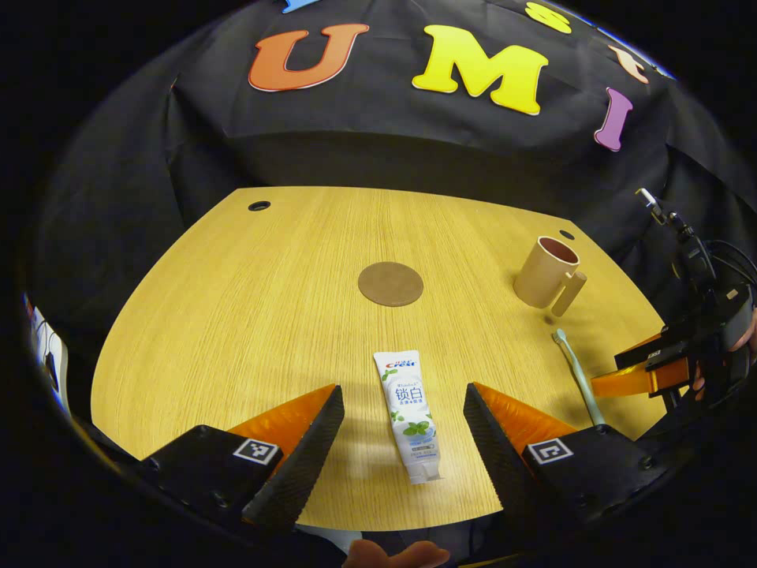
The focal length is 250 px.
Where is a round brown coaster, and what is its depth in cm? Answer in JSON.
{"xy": [391, 284], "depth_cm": 34.1}
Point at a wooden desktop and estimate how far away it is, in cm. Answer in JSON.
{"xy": [260, 300], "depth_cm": 28.0}
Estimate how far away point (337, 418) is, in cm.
12.5
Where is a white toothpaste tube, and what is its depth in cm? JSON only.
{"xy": [409, 414], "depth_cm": 19.3}
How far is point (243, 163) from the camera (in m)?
0.45
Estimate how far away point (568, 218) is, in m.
0.70
